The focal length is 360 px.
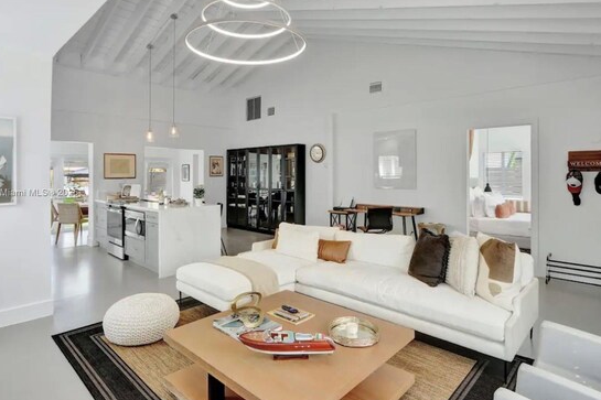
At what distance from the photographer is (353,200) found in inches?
282

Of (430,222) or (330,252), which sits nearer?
(330,252)

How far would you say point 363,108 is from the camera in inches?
276

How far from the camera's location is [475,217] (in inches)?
299

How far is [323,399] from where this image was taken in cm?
166

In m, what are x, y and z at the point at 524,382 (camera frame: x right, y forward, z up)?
(1.02, 1.67, -0.83)

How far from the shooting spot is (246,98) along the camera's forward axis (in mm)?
9194

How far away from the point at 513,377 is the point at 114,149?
7591mm

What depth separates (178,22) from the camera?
20.7ft

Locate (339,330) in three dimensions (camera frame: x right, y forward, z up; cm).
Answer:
(25, 231, -83)

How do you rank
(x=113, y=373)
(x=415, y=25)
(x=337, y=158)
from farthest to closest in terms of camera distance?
(x=337, y=158) > (x=415, y=25) > (x=113, y=373)

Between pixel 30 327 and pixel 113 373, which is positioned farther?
pixel 30 327

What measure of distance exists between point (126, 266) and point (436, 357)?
4.52m

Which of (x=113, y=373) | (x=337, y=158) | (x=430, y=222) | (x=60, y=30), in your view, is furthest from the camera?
(x=337, y=158)

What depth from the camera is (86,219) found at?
25.6 feet

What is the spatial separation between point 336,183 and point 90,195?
16.6 ft

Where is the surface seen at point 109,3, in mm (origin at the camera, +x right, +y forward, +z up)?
(-2899, 5269, 2981)

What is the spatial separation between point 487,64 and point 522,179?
3906 millimetres

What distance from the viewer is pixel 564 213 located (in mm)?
4963

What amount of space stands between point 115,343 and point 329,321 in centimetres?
173

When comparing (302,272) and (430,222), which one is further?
(430,222)

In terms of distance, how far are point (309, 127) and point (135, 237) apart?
4.26 metres

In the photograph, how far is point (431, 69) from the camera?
6088 mm
